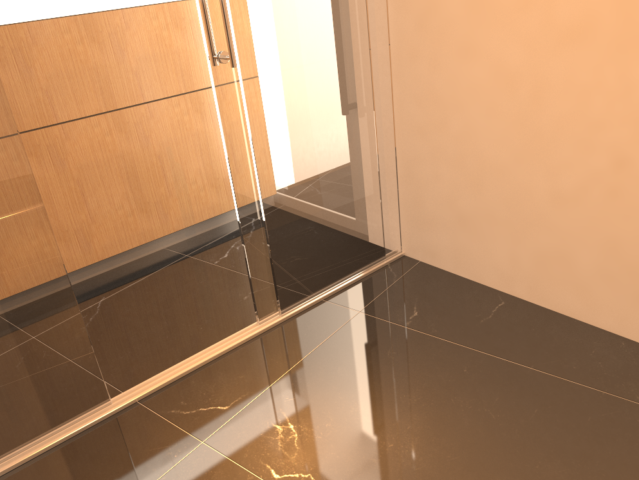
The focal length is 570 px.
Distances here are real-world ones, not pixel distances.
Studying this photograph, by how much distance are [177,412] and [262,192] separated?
3.21 feet

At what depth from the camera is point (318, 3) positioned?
2444 mm

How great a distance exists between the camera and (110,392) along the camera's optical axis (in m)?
2.44

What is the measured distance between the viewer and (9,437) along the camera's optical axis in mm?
2102

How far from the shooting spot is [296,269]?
109 inches

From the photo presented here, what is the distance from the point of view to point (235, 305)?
2970mm

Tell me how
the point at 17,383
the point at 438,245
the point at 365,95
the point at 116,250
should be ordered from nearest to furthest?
1. the point at 17,383
2. the point at 365,95
3. the point at 438,245
4. the point at 116,250

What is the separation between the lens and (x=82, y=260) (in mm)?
3347

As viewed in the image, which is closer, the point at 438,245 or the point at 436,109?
the point at 436,109

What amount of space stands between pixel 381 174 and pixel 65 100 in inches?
68.1

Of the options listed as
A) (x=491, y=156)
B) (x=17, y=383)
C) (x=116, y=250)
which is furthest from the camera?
(x=116, y=250)

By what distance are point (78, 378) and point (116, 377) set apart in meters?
0.32

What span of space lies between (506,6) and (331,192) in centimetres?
110

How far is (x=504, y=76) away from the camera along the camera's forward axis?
7.80ft

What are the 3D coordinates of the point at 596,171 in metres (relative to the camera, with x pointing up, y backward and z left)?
(0.27, -2.22, -1.08)

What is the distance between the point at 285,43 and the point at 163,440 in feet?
5.42

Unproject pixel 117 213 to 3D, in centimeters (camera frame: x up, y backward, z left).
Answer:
(16, -341, 120)

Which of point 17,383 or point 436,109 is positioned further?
point 436,109

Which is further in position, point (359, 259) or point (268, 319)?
point (359, 259)

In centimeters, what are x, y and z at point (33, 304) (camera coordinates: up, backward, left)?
(-23, -203, 101)

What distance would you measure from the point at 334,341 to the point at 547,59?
1.47 metres

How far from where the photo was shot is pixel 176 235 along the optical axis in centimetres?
377

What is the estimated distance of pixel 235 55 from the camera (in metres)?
2.20
